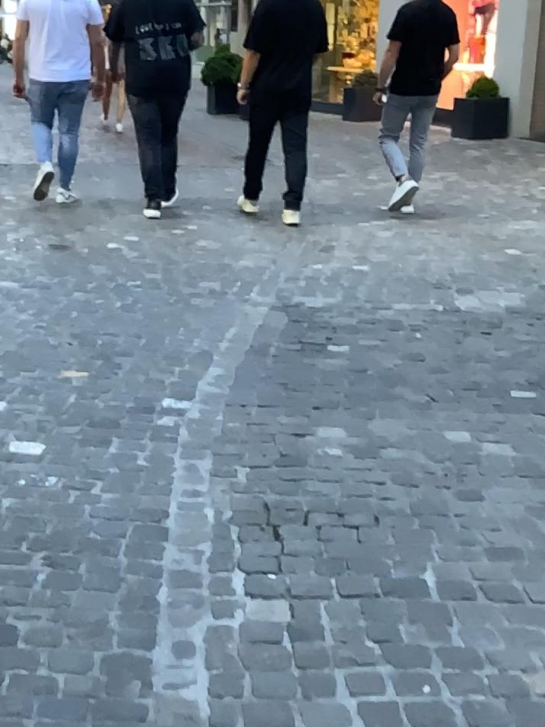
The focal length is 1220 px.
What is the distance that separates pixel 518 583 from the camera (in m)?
2.92

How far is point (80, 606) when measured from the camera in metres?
2.72

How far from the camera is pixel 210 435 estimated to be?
3921 millimetres

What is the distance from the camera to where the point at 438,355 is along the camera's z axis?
4.85 metres

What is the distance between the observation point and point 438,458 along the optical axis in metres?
3.77

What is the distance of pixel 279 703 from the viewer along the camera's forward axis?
237 cm

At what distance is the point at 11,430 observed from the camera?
12.6ft

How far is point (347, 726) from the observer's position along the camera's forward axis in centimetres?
230

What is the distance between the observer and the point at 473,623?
8.91ft
